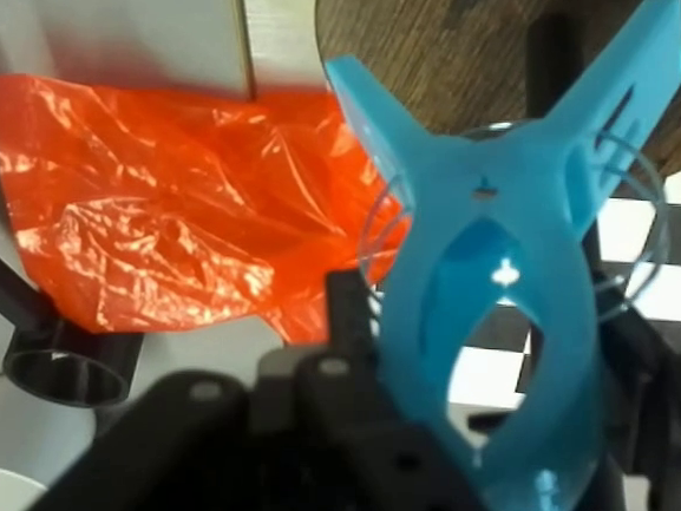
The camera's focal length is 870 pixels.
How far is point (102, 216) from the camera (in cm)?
38.8
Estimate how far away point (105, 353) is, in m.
0.463
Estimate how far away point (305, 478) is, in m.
0.120
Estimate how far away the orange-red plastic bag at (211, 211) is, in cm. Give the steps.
Real span ≈ 15.8 cm
Opposite edges: (7, 201), (365, 220)
Span in pixels = sqrt((365 - 7)^2 + (220 - 201)^2) = 359 px
Distance from the camera = focal length * real span / span in pixels = 870 * 15.8 / 359 = 38.3 cm
